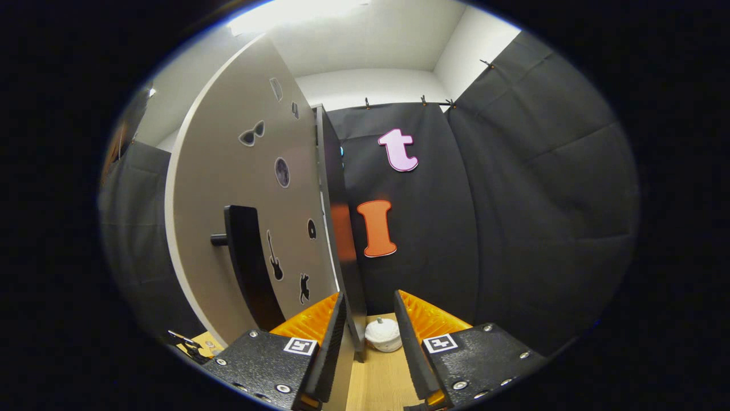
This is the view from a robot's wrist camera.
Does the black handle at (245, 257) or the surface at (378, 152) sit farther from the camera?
The surface at (378, 152).

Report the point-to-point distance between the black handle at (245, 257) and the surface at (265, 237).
Approx. 93 mm.

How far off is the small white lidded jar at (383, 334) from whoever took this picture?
Approx. 487 mm.

